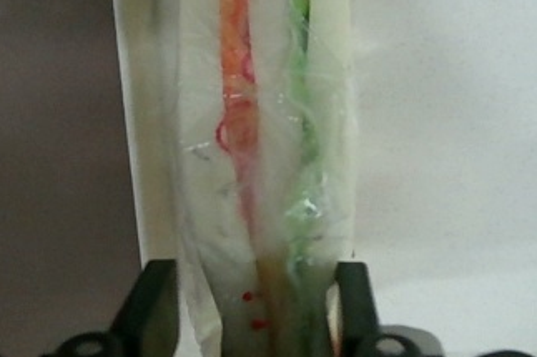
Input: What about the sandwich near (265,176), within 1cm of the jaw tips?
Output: No
